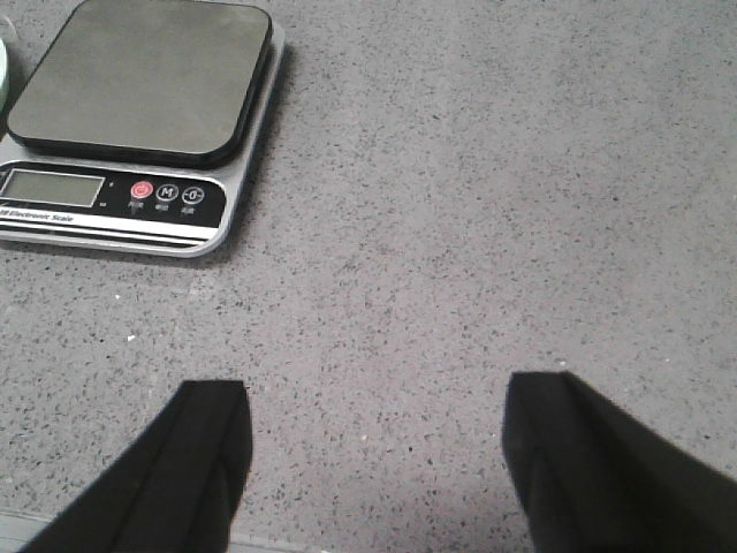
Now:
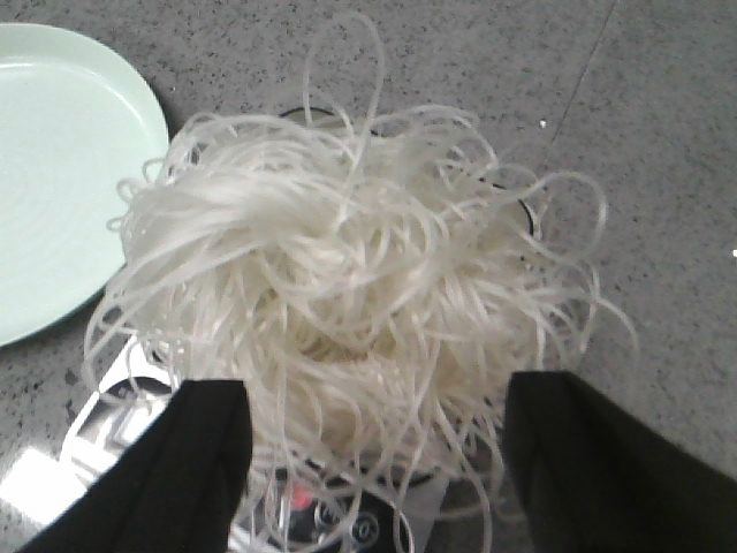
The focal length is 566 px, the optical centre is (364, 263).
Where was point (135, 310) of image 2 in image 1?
out of view
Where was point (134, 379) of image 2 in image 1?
[7, 164]
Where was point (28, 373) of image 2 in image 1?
out of view
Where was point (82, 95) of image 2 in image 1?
out of view
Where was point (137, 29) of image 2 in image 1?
out of view
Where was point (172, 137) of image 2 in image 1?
[12, 55]
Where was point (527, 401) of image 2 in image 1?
on the gripper
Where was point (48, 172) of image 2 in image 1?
out of view
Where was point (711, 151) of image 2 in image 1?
out of view
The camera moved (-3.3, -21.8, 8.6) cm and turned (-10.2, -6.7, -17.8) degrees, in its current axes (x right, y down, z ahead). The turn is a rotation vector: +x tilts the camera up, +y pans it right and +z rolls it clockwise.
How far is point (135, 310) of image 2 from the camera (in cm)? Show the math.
In image 1: out of view, so can't triangulate
Depth by eye ~ 17.7 cm
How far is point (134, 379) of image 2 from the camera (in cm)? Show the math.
In image 1: (7, 164)
Lens distortion: small
With the camera's turn undone = (7, 164) rotated by (10.2, 6.7, 17.8) degrees = (135, -30)
Parallax in y = -30 - 379 = -409 px
Pixels from centre = -30 - 263 = -293 px
Depth = (focal length * move down - pixels from centre * move ahead) / parallax = (566 * (-21.8) - (-293) * 8.6) / (-409) = (-12338.8 - (-2519.8)) / (-409) = -9819 / (-409) = 24.0 cm
